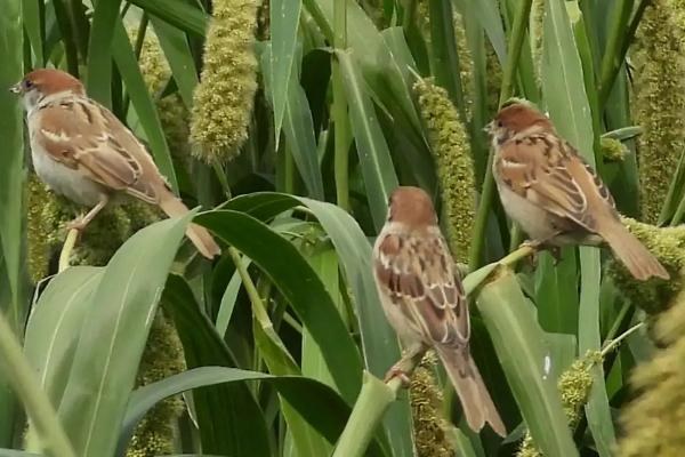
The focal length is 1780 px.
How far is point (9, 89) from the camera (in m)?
0.87
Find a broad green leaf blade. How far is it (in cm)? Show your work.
Position in the image: (295, 289)
Edges: (231, 211), (359, 387)
Size in pixels = sqrt((359 - 231)^2 + (387 - 211)^2) = 218 px
Actual size ≈ 10.2 cm
Distance = focal length * actual size / size in pixels = 1780 * 10.2 / 218 = 83.3 cm
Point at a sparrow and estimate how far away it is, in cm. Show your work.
Position in the image: (428, 299)
Edges: (392, 194), (478, 430)
Size in pixels = sqrt((478 - 392)^2 + (430 - 194)^2) = 251 px
Actual size ≈ 12.9 cm
Distance = focal length * actual size / size in pixels = 1780 * 12.9 / 251 = 91.5 cm
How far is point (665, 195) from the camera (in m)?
0.99
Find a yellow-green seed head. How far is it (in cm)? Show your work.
Position in the image: (450, 163)
Edges: (432, 81), (466, 255)
Size in pixels = sqrt((466 - 432)^2 + (255 - 81)^2) = 177 px
Actual size ≈ 9.4 cm
Distance = focal length * actual size / size in pixels = 1780 * 9.4 / 177 = 94.5 cm
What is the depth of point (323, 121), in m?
1.22
